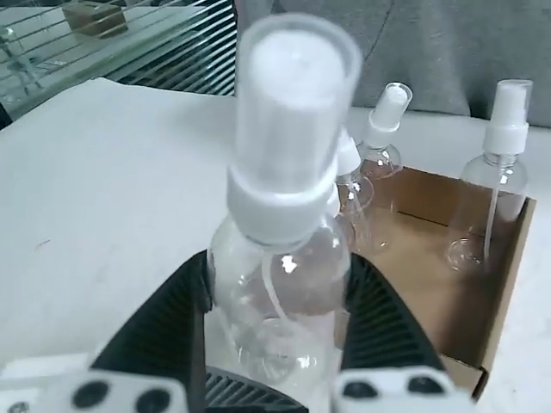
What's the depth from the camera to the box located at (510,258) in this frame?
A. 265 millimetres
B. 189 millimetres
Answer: A
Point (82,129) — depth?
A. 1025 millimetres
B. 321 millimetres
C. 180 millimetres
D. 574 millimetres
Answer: D
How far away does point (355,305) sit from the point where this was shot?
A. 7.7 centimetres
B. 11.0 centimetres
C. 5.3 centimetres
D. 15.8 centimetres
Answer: B
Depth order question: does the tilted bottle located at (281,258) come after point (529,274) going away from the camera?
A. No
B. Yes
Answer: A
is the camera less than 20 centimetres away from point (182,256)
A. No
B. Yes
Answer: A
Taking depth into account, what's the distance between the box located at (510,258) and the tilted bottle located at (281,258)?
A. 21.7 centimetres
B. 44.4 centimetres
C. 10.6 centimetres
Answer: A
